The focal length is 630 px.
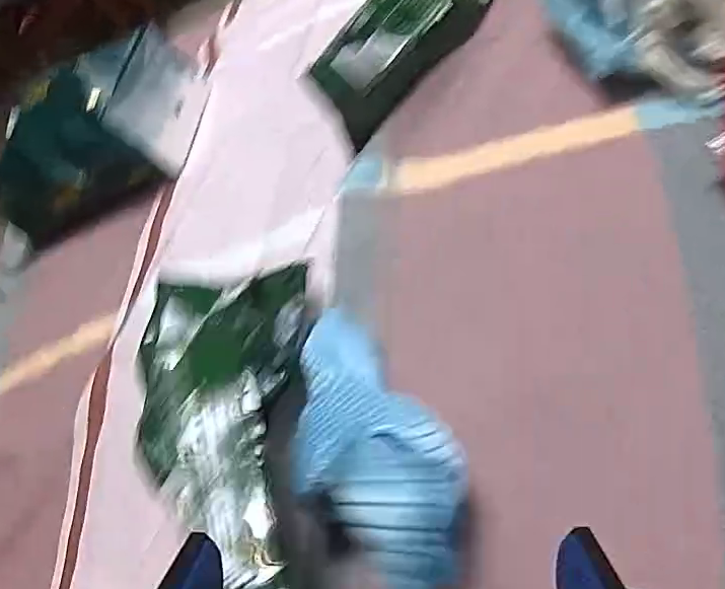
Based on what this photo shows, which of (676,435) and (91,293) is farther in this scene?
(91,293)

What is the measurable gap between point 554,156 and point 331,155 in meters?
0.110

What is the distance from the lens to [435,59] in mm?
264

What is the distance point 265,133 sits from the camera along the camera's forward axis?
1.101 feet

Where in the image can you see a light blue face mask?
(378, 453)

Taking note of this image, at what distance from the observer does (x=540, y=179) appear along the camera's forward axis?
218 millimetres

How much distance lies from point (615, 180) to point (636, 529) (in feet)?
0.390

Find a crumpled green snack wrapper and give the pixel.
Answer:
(220,414)

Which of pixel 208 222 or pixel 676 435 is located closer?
pixel 676 435

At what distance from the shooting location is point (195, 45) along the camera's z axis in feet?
1.566

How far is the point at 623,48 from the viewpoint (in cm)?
21.5

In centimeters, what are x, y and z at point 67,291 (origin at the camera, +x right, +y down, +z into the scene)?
(-18.5, -0.7, 36.3)

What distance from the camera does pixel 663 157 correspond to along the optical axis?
19.7 centimetres

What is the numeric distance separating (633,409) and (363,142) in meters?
0.157

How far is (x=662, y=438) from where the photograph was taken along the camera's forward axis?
147mm

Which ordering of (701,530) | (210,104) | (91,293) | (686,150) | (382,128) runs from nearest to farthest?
(701,530) < (686,150) < (382,128) < (91,293) < (210,104)

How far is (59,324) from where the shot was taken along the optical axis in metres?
0.346

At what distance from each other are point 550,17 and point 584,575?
0.775 ft

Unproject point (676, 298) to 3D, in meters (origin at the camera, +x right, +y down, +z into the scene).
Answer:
(0.091, -0.001, 0.167)
